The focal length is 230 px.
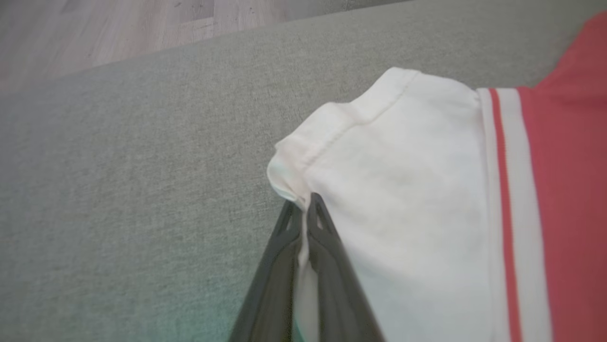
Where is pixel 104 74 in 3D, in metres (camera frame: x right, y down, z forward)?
(-0.157, -0.084, 0.176)

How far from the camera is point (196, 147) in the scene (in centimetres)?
12.2

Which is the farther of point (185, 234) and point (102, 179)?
point (102, 179)

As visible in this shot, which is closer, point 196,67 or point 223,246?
point 223,246

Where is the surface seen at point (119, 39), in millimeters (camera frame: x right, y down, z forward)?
(-670, -518, 806)

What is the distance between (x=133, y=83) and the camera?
0.163 meters

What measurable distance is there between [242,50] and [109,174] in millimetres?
120

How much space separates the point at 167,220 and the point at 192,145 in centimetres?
4.2

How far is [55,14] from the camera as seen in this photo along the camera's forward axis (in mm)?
922

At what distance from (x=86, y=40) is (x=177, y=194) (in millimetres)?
1172

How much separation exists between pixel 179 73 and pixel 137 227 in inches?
4.51

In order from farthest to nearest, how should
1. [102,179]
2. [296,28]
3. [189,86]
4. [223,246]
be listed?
[296,28] > [189,86] > [102,179] > [223,246]

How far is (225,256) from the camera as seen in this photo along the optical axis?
0.094 m

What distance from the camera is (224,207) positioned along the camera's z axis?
10.4 cm

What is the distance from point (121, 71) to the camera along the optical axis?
175mm

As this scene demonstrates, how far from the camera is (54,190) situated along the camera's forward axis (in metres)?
0.124

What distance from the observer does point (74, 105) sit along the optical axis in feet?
0.527

